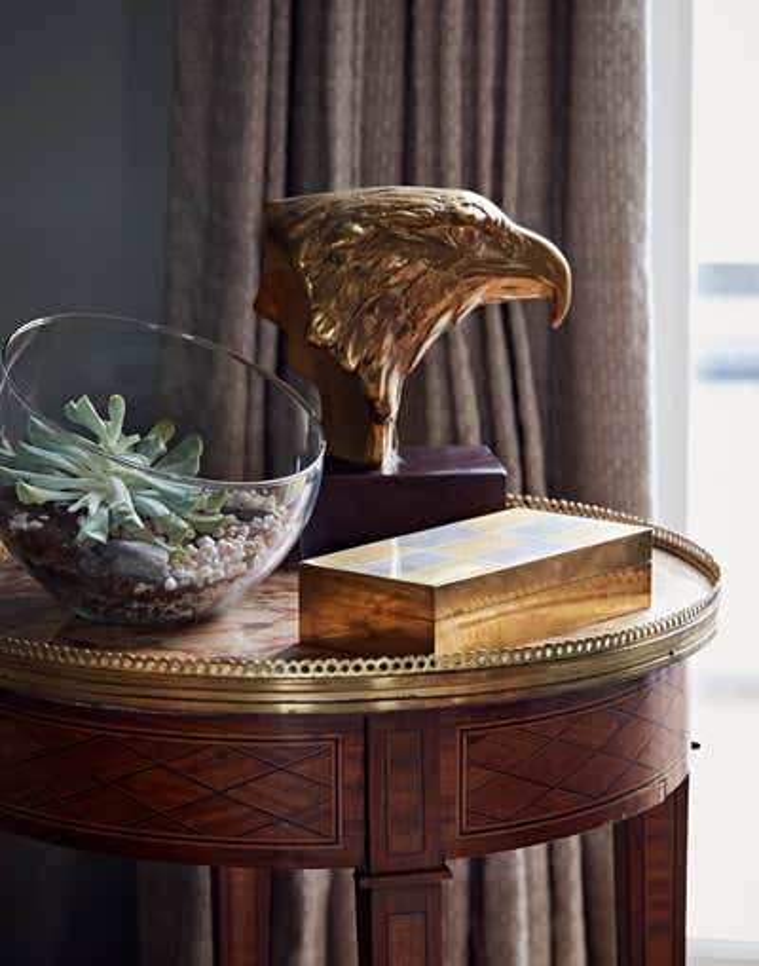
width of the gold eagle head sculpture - 19 centimeters
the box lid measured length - 23 centimeters
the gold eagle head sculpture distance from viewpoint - 181 centimeters
